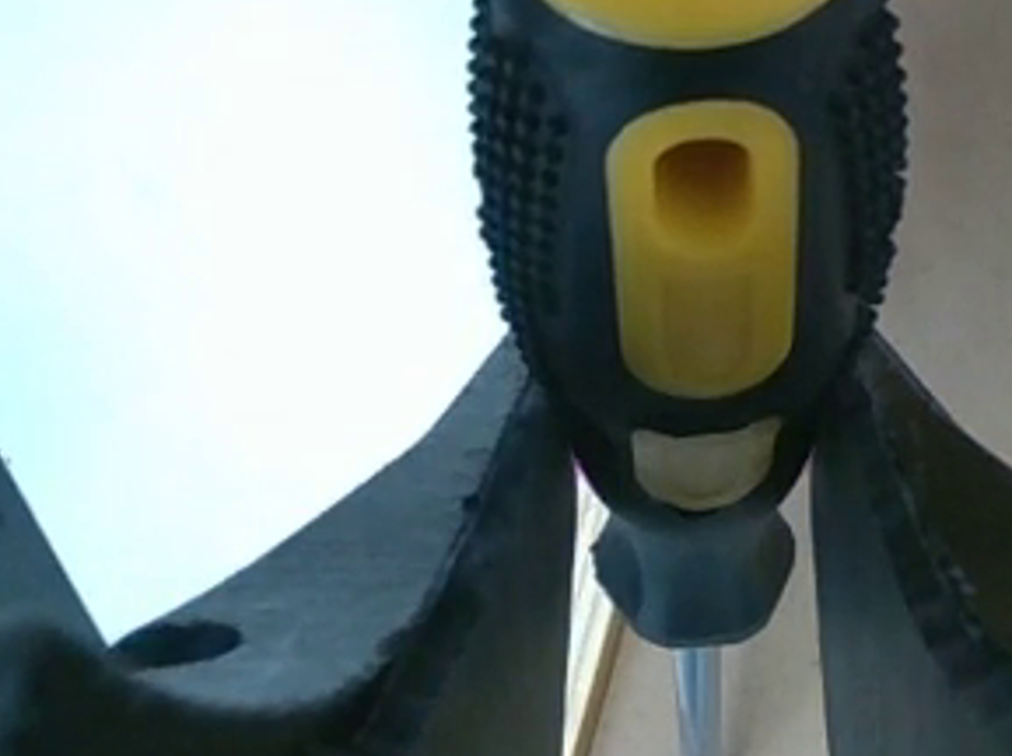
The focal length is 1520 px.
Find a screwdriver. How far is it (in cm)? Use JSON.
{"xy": [681, 22], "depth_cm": 9.1}
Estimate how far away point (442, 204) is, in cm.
23.5
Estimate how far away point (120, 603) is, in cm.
29.5
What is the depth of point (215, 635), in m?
0.07
